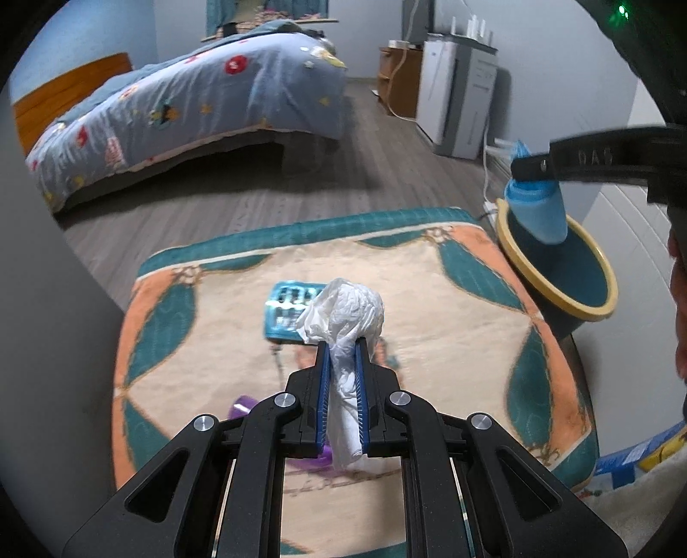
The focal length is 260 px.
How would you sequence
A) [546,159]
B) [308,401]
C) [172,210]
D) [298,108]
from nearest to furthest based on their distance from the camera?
[308,401] → [546,159] → [298,108] → [172,210]

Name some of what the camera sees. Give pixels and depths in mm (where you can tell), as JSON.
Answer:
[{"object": "purple wrapper", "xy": [240, 408], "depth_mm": 179}, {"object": "yellow-rimmed teal bin", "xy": [597, 296]}, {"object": "patterned rug", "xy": [451, 309], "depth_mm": 268}, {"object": "crumpled white tissue", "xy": [346, 311], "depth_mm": 118}, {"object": "teal blister pack", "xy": [285, 311], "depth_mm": 259}, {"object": "mask", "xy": [539, 210], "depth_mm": 133}]

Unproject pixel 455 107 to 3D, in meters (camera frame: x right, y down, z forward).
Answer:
(0.479, -0.761, 0.879)

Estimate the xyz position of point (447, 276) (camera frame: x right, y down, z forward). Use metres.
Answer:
(0.120, -0.008, 0.293)

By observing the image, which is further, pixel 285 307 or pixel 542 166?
pixel 285 307

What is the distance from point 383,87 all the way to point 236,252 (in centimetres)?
184.0

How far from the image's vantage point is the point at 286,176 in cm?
89.1

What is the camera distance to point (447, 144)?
1028 mm

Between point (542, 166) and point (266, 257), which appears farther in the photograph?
point (266, 257)

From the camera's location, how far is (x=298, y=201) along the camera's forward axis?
2.592ft

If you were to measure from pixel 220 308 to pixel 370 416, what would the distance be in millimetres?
244

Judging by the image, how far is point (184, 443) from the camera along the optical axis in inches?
2.04

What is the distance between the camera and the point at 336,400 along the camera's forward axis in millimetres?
118

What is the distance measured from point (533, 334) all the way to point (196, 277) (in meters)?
0.40

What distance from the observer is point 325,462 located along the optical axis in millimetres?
164

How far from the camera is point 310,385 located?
8.6 centimetres

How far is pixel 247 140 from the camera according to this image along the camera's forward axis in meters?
0.76

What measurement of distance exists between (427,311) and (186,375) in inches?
10.18
